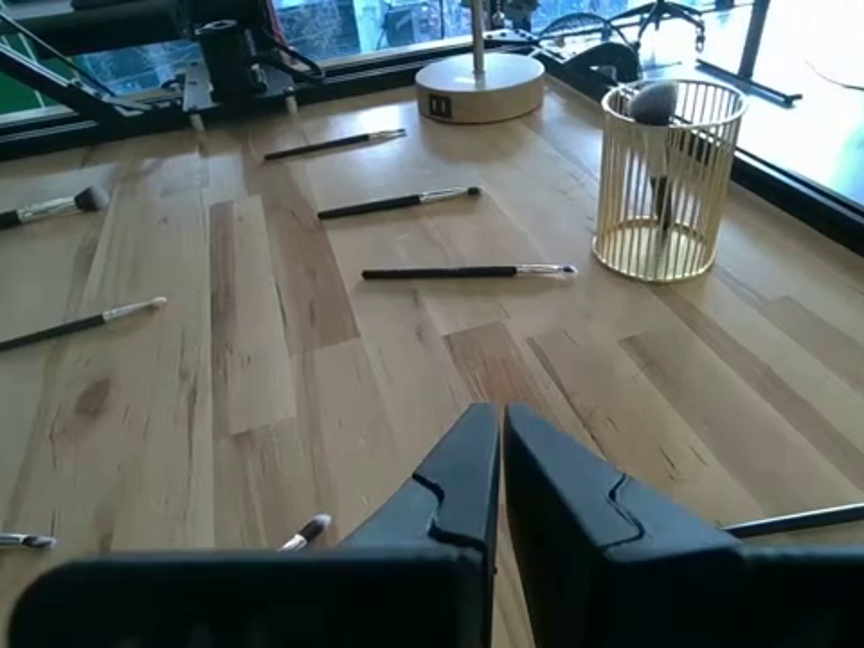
The breadth of the ribbed cup is about 73 mm.
The estimated distance from the ribbed cup at (668, 177) to the table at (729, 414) is 141 mm.
Taking its longest dimension, the ribbed cup measures about 116 mm.
